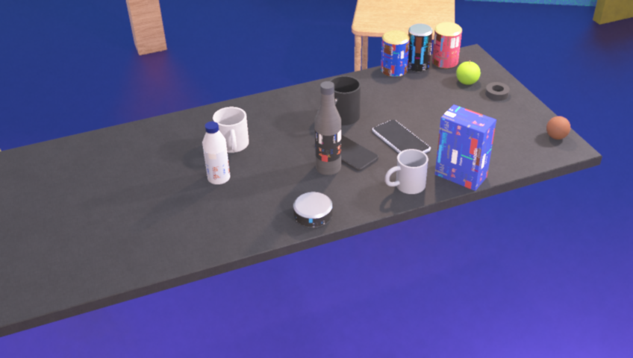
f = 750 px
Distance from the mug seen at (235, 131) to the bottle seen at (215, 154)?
0.13m
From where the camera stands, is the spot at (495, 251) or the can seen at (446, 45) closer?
the can seen at (446, 45)
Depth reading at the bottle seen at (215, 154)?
1.69m
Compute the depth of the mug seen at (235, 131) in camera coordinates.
1.80m
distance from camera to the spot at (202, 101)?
3.64m
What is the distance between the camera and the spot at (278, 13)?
4.32m
